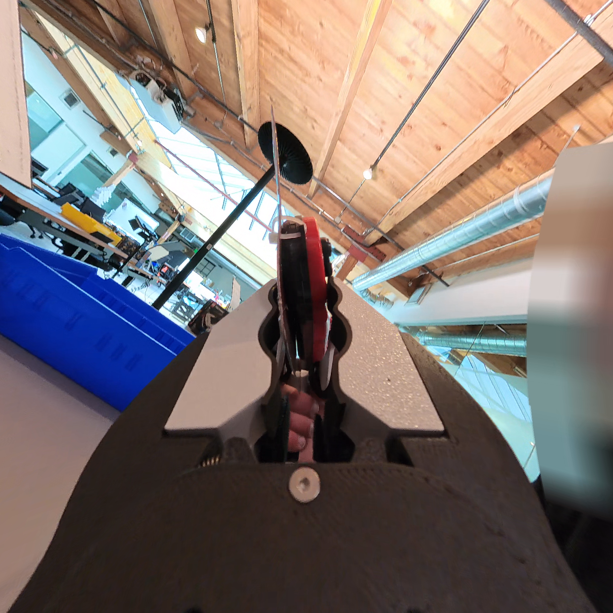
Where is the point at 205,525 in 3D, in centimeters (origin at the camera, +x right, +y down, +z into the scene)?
(-1.7, 3.8, 4.4)

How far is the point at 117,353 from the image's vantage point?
0.344 m

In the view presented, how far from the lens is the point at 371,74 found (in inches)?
96.10

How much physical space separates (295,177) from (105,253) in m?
1.893

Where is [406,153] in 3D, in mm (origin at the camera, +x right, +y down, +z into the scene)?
(1117, -1718, 2880)

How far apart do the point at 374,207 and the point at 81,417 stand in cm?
420.4

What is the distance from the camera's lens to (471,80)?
2027mm

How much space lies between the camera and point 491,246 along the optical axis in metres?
3.182

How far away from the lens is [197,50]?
348.5 centimetres

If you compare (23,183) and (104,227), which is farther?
(104,227)

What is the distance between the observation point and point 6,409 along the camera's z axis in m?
0.243

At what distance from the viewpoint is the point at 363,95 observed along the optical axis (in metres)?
2.649

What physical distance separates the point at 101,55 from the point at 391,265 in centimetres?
525.9

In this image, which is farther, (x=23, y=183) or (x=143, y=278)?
(x=143, y=278)

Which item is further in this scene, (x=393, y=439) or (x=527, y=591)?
(x=393, y=439)

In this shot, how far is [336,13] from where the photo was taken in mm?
2207

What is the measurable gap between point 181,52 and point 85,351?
5.029 metres

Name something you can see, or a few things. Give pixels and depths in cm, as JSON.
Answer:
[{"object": "blue plastic bin", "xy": [76, 318], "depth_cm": 33.8}]
